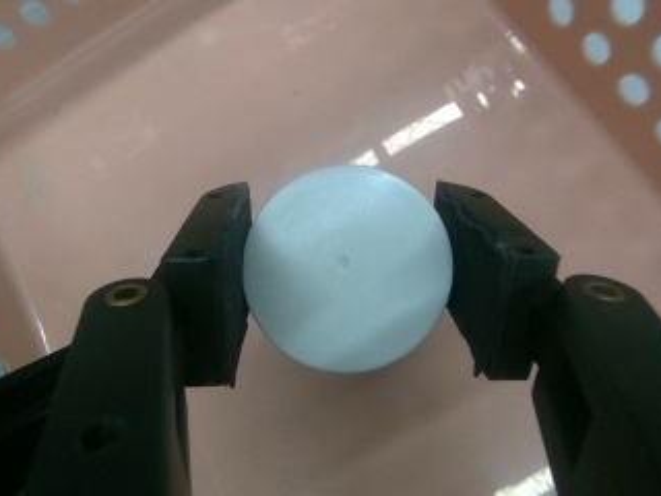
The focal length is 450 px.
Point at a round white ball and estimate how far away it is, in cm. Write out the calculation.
Position in the image: (345, 269)
Endpoints: (244, 269), (451, 269)
Size in pixels = 451 - 244 = 207 px
Actual size ≈ 3.9 cm
Distance from the camera = focal length * actual size / size in pixels = 450 * 3.9 / 207 = 8.5 cm
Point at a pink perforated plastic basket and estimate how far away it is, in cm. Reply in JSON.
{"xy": [15, 133], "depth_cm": 17.1}
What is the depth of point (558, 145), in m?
0.137
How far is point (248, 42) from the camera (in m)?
0.162
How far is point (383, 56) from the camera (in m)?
0.153
